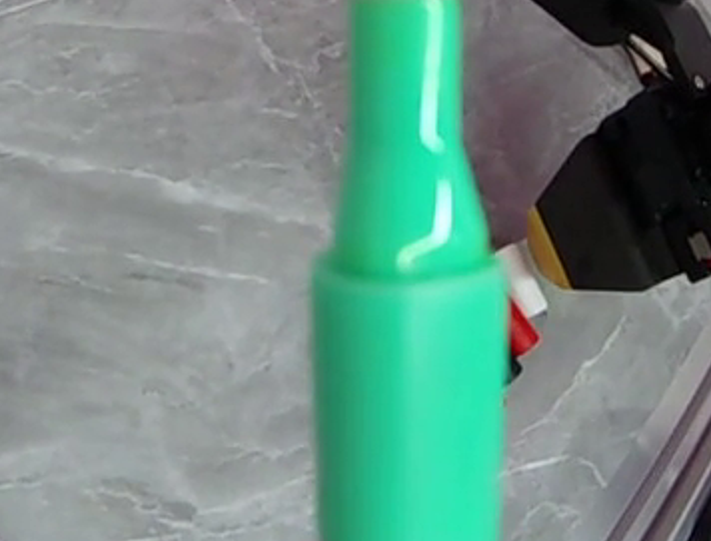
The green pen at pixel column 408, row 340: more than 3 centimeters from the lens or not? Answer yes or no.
Yes.

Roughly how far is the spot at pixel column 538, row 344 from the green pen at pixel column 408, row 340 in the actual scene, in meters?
0.310 meters.

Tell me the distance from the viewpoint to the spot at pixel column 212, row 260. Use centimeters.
29.5 centimeters.

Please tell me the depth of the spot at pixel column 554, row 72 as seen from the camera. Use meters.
0.430 meters.

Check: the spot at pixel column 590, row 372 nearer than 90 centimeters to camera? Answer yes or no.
Yes.

